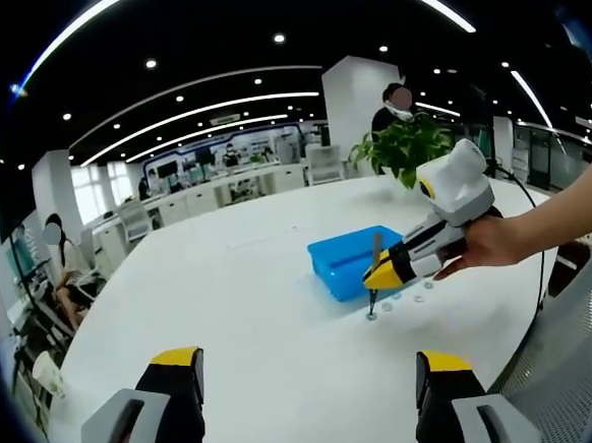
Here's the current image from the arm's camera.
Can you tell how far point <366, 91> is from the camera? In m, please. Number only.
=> 2.70
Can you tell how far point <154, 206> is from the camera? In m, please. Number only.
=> 2.40
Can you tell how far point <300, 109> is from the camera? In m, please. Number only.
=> 4.99
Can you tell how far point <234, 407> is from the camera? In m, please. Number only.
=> 0.16
